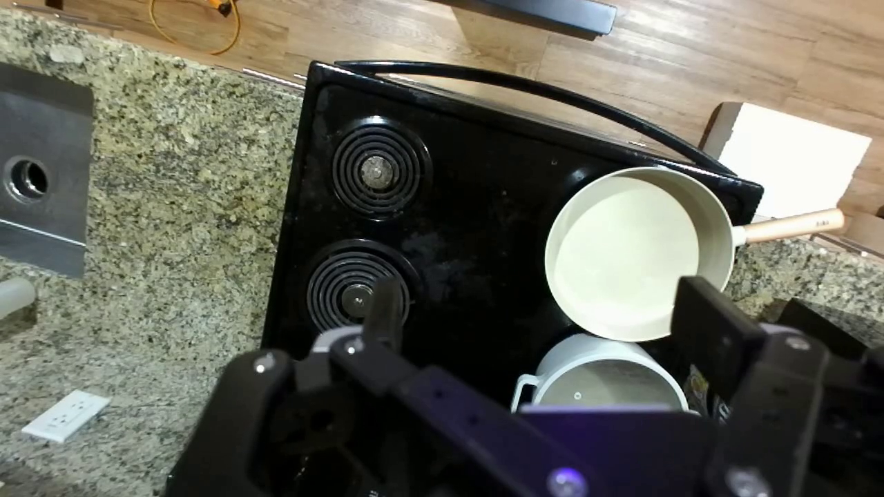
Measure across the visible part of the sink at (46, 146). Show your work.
True size ≈ 35.6 cm
Endpoints: (46, 76), (46, 269)
Size in pixels = 269 − 76 = 193 px
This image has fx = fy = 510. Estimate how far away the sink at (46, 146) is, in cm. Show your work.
Distance from the camera = focal length × true size / size in pixels = 510 × 35.6 / 193 = 94.1 cm
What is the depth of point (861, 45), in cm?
148.2
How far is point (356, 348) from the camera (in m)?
0.114
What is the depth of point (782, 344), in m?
0.119
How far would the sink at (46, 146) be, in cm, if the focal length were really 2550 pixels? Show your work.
Distance from the camera = focal length × true size / size in pixels = 2550 × 35.6 / 193 = 470.4 cm
